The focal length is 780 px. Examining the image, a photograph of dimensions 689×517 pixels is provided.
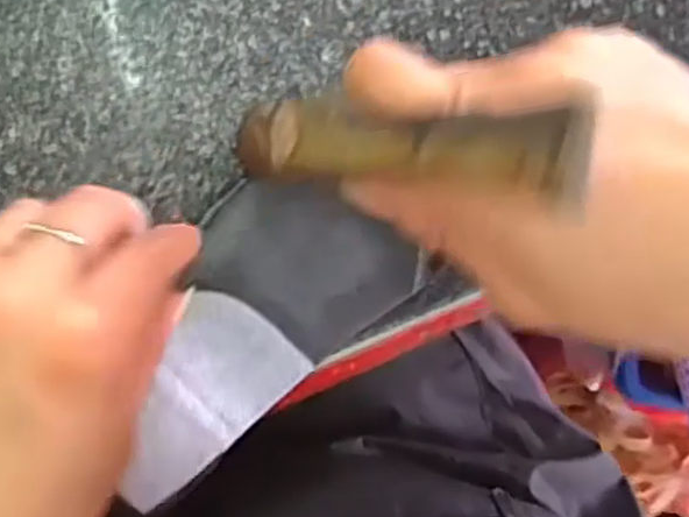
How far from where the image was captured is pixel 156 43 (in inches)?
10.20

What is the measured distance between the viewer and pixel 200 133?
266 millimetres

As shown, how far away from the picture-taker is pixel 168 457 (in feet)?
0.825

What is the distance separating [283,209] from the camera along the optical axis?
0.269 m

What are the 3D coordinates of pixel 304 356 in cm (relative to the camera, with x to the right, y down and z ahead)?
(-1.5, 3.3, 27.8)

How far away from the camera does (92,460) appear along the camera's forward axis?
0.187 metres

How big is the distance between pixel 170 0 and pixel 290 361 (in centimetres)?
13.3

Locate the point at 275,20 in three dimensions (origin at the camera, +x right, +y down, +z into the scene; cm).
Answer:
(-2.5, -8.5, 27.1)

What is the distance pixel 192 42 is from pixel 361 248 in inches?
3.68

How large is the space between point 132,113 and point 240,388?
101mm

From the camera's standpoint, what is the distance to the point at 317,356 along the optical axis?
28.0cm

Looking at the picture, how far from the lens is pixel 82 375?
0.179 m

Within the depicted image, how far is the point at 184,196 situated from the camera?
265 mm

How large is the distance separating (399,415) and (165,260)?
183 mm

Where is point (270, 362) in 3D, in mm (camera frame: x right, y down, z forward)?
(-26, 35, 275)

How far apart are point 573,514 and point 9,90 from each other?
1.084ft

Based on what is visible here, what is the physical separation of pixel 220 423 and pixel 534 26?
0.608 ft

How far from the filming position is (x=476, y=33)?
29.4cm
